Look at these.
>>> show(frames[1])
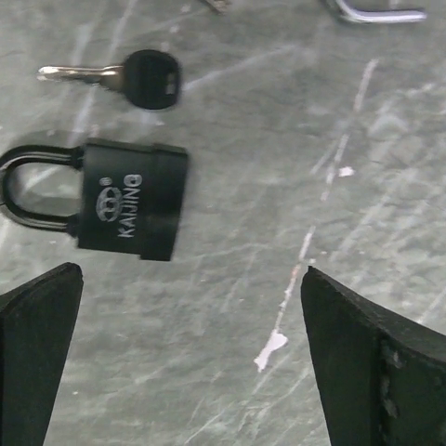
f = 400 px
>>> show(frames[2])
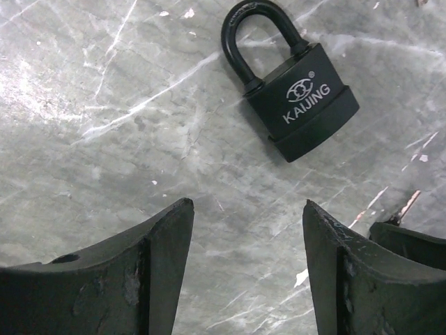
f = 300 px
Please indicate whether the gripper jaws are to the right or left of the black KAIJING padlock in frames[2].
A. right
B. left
B.
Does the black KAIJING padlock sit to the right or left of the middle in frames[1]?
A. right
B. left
B.
